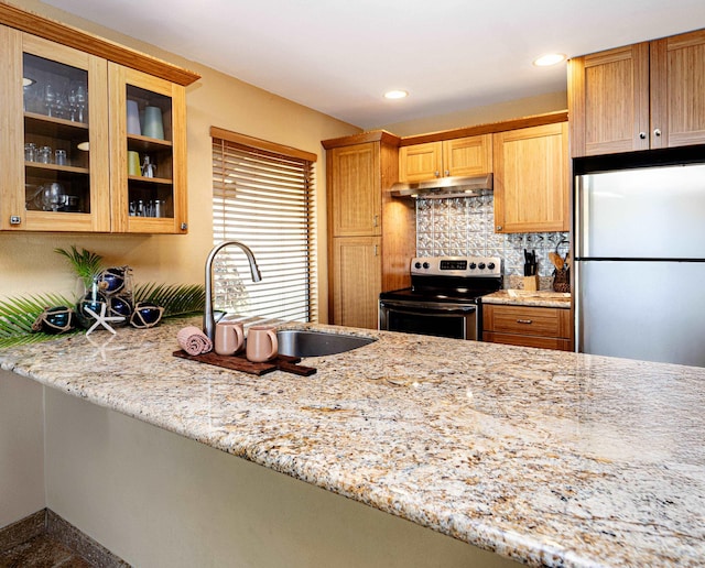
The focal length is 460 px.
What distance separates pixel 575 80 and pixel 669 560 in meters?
2.95

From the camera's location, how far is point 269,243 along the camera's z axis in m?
3.39

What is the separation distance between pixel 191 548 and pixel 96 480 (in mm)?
643

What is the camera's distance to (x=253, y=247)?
10.7 feet

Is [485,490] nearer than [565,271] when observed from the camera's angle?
Yes

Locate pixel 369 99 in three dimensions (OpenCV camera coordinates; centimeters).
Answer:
(13, -141, 354)

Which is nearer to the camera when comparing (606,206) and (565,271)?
(606,206)

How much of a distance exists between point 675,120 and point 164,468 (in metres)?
3.07

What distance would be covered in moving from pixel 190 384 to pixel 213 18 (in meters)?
1.89

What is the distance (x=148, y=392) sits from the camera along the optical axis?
1164mm

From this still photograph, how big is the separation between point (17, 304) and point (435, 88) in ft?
9.39

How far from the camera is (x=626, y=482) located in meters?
0.68

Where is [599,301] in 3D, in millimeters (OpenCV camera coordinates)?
(1490, 103, 2797)

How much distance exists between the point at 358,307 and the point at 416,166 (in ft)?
4.17

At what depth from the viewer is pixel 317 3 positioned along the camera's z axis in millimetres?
2143

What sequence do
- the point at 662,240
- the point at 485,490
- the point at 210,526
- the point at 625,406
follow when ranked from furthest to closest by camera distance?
1. the point at 662,240
2. the point at 210,526
3. the point at 625,406
4. the point at 485,490

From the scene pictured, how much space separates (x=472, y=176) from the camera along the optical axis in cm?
350

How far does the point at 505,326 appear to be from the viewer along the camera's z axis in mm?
3148

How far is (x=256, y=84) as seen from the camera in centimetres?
316

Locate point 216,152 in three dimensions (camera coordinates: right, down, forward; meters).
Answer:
(-0.87, -0.84, 2.96)

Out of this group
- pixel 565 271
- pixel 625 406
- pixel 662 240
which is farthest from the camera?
pixel 565 271

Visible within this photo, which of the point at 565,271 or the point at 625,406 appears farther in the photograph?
the point at 565,271

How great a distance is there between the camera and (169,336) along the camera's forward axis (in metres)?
1.94
